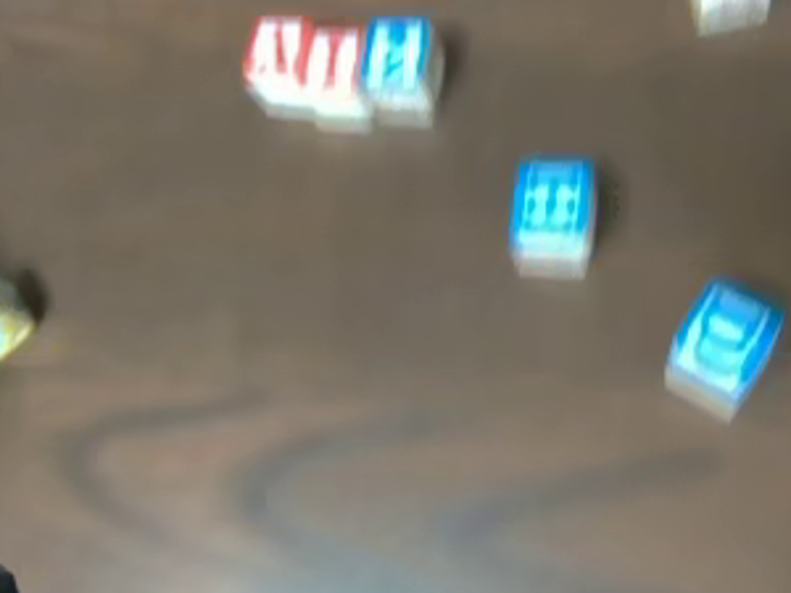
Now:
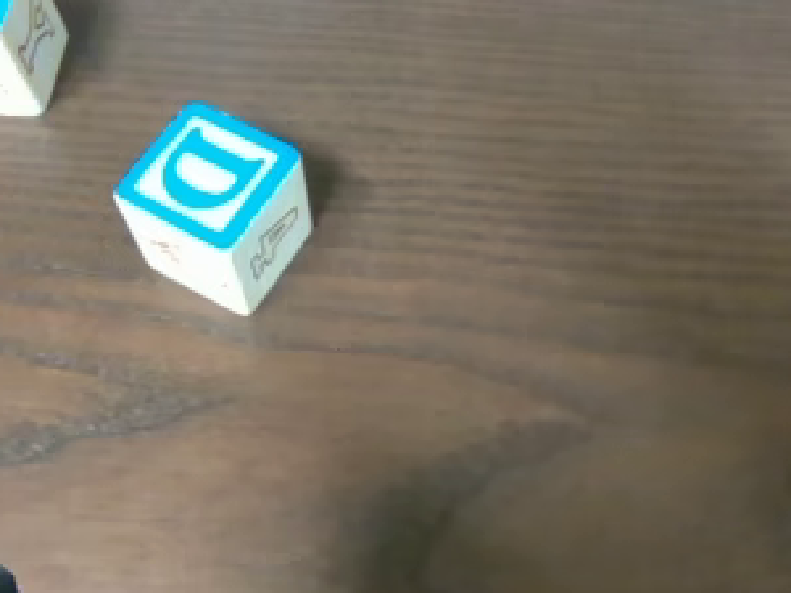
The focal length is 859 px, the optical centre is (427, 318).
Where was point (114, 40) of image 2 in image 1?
[624, 203]
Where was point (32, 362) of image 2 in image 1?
[607, 425]
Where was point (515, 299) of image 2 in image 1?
out of view
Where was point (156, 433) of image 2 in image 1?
[684, 472]
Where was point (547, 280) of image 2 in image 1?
out of view
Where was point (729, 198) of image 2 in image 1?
out of view
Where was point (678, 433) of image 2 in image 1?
out of view
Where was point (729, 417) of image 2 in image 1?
out of view
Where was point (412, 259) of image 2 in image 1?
out of view
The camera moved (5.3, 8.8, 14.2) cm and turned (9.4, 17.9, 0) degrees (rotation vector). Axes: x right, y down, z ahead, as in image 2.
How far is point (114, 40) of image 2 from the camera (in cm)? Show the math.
In image 1: (624, 203)
Lens distortion: small
Corrected for the turn = (624, 203) rotated by (-9.4, -17.9, 0) degrees = (351, 347)
Shift in y = 347 - 40 = 307 px
Pixels from centre = 347 - 318 = 29 px
Depth = (focal length · move down - pixels from centre · move ahead) / shift = (859 · 8.8 - 29 · 14.2) / 307 = (7559.2 - 411.8) / 307 = 7147.4 / 307 = 23.3 cm
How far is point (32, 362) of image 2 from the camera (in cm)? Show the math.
In image 1: (607, 425)
Lens distortion: small
Corrected for the turn = (607, 425) rotated by (-9.4, -17.9, 0) degrees = (337, 571)
Shift in x = 337 - 32 = 305 px
Pixels from centre = 337 - 427 = -90 px
Depth = (focal length · move right - pixels from centre · move ahead) / shift = (859 · 5.3 - (-90) · 14.2) / 305 = (4552.7 - (-1278)) / 305 = 5830.7 / 305 = 19.1 cm
